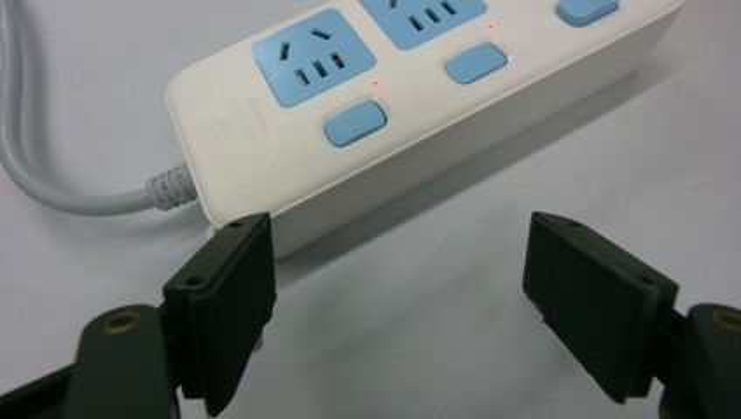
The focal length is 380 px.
<question>What's your best estimate of how long the blue switch at column 359, row 121 is?</question>
<answer>18 mm</answer>
<question>The blue switch at column 359, row 121 and the power strip at column 374, row 91: distance?</question>
<answer>12 mm</answer>
